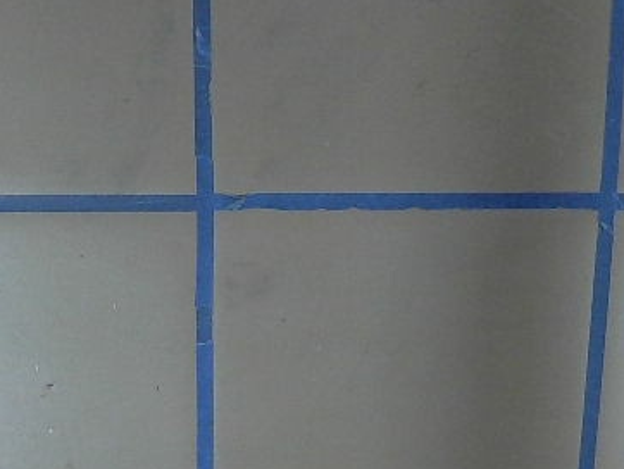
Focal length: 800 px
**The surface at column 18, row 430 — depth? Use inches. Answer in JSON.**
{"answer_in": 18.4}

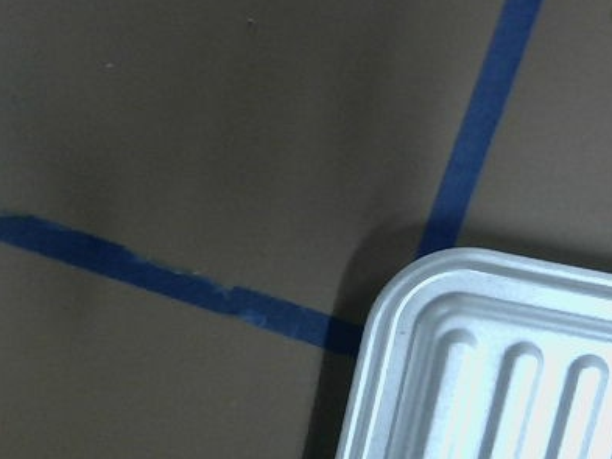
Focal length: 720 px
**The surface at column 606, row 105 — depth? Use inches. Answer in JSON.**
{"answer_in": 8.0}

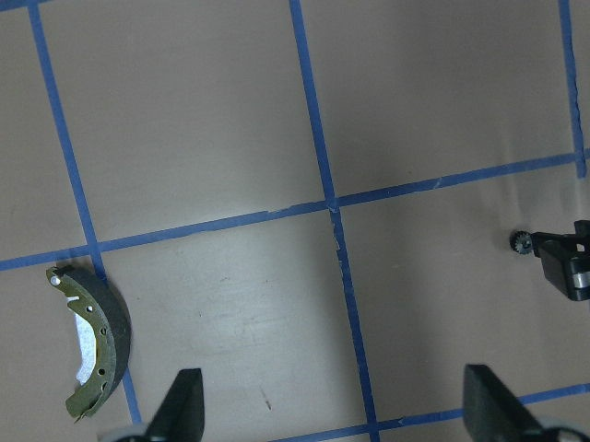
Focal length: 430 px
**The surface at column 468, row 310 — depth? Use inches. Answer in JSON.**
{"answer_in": 17.0}

